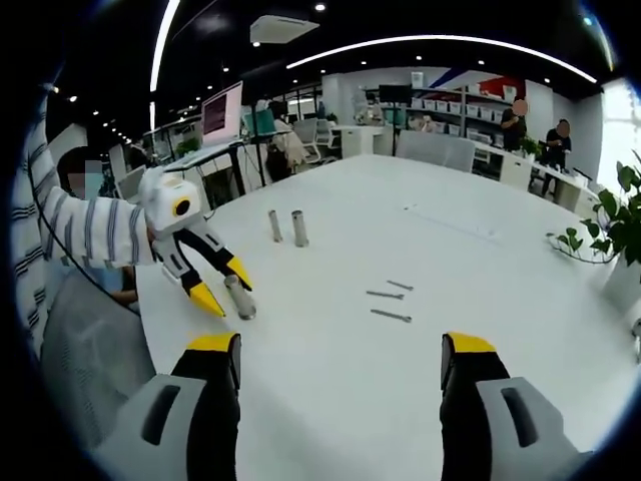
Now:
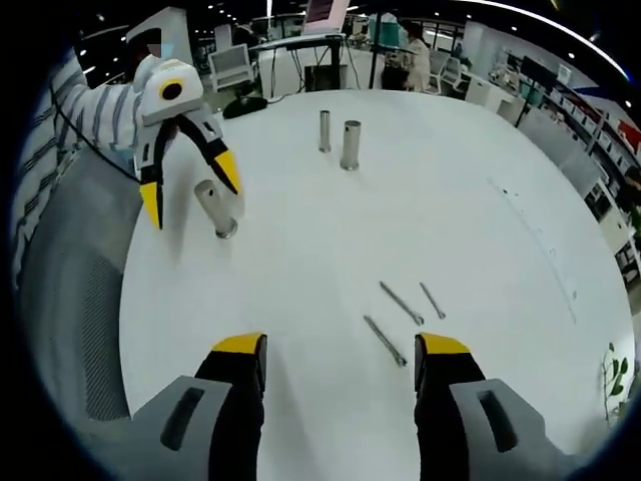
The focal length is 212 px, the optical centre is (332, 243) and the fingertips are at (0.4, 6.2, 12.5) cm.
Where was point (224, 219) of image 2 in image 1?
[248, 305]
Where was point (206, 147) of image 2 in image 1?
[215, 256]
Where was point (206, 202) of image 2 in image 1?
[233, 294]
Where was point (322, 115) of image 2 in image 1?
[270, 215]
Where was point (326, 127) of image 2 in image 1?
[275, 223]
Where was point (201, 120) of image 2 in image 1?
[203, 232]
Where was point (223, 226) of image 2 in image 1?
[248, 311]
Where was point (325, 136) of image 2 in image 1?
[276, 230]
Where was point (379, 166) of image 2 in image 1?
[324, 235]
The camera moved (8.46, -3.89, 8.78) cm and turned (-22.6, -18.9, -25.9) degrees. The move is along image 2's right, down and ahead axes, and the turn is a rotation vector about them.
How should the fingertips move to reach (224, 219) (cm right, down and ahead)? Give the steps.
In image 1: (248, 305)
Lens distortion: small
Corrected for the turn = (248, 305) rotated by (22.6, 18.9, 25.9) degrees = (322, 196)
Shift in x = 322 - 224 = 98 px
Pixels from centre = 322 - 332 = -10 px
Depth = (focal length * move right - pixels from centre * move ahead) / shift = (212 * 8.46 - (-10) * 8.78) / 98 = (1793.52 - (-87.8)) / 98 = 1881.32 / 98 = 19.2 cm
Right of the camera ~ -10.8 cm
Down from the camera ~ -2.4 cm
Offset = (right, down, depth) - fingertips = (-10.8, -2.4, 19.2) - (0.4, 6.2, 12.5) = (-11.2, -8.6, 6.7) cm
Between the fingers? no
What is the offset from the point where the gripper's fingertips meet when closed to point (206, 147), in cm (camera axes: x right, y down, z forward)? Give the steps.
In image 1: (215, 256)
Lens distortion: too large to triangulate
Estimated depth ~ 17.3 cm
Right of the camera ~ -12.9 cm
Down from the camera ~ -9.9 cm
Offset = (right, down, depth) - fingertips = (-12.9, -9.9, 17.3) - (0.4, 6.2, 12.5) = (-13.3, -16.1, 4.8) cm
Between the fingers? no
